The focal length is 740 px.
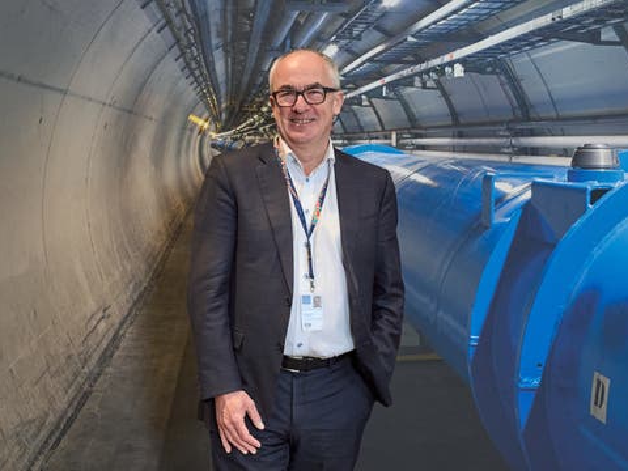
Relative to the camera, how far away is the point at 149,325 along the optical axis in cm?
636

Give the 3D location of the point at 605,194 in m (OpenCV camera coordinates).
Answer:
(0.75, -0.11, 1.94)

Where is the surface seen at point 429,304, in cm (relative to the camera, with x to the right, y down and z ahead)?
(48, 29, 311)

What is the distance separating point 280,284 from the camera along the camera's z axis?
190cm

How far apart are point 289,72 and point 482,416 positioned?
4.25 feet

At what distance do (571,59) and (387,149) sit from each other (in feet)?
11.7

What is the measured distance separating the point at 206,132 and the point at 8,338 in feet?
80.4

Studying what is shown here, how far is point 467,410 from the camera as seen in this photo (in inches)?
166

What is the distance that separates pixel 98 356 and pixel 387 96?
11.9 metres

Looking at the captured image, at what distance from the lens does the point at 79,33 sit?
4182 millimetres

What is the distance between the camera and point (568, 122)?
9.60 metres

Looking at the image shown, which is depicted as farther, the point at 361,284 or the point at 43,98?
the point at 43,98

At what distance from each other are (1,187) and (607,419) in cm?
290

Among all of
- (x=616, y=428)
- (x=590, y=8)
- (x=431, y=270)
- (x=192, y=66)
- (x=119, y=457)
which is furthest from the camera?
(x=192, y=66)

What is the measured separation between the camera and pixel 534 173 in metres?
2.98

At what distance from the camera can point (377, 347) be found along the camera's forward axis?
80.9 inches

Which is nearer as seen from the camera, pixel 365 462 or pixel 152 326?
pixel 365 462

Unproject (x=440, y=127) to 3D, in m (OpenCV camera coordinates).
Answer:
(2.52, -2.16, 14.86)

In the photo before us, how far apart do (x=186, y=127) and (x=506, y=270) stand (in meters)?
13.4

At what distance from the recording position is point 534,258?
2.24 metres

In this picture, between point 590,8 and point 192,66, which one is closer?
point 590,8

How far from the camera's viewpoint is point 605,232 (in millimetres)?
1912

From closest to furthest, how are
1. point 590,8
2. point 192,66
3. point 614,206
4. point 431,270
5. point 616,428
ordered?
1. point 616,428
2. point 614,206
3. point 431,270
4. point 590,8
5. point 192,66
